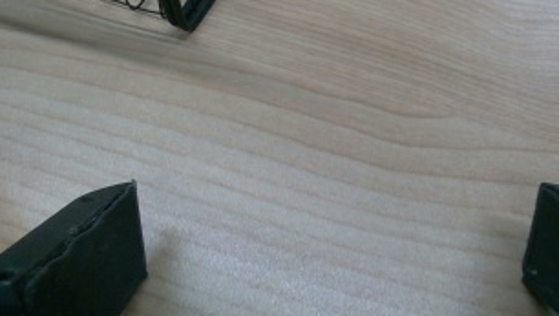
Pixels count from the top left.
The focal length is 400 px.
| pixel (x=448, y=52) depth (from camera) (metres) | 0.126 |
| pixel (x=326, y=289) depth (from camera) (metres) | 0.093 |
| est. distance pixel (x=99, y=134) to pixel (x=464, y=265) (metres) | 0.105 |
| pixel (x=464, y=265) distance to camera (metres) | 0.094 |
